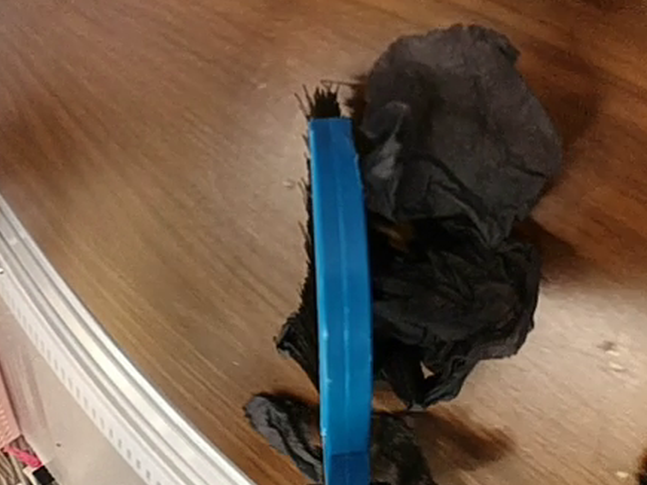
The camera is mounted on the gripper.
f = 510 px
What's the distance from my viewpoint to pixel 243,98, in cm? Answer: 15.6 cm, roughly.
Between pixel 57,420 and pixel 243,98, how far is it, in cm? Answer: Just about 44.2 cm.
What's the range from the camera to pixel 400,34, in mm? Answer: I'd say 118 mm.
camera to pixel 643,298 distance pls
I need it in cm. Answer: 10.3 cm.
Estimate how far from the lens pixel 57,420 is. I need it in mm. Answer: It's roughly 444 mm from the lens.
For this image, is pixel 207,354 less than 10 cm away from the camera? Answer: no
